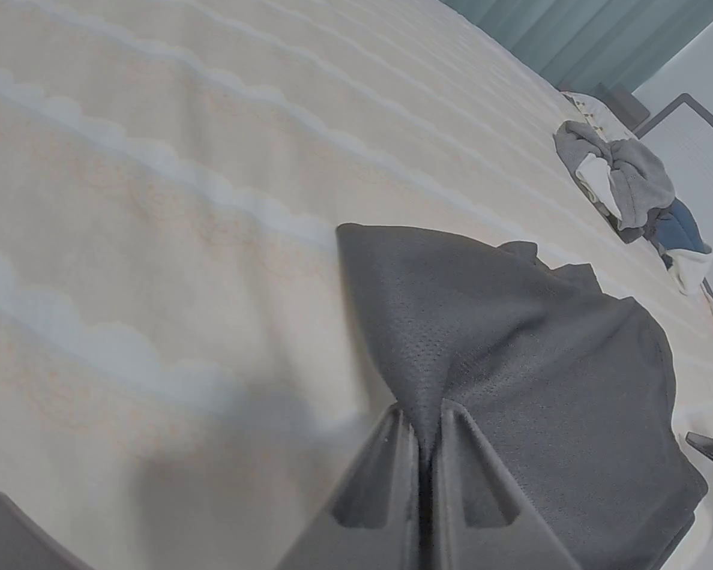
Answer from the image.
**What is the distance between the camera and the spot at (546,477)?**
It's about 111 mm away.

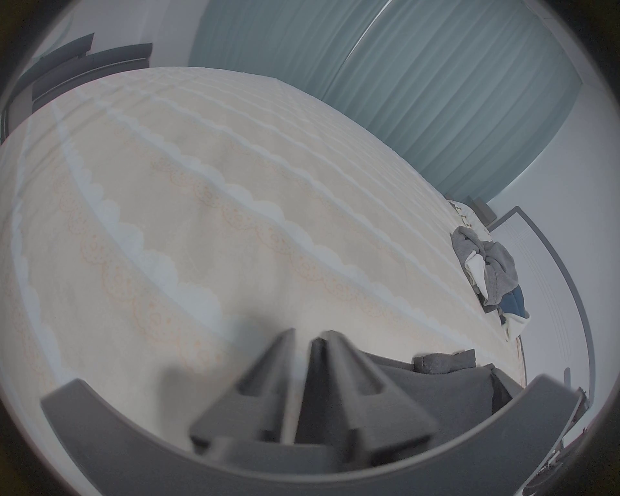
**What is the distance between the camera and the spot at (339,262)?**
It's about 129 mm away.

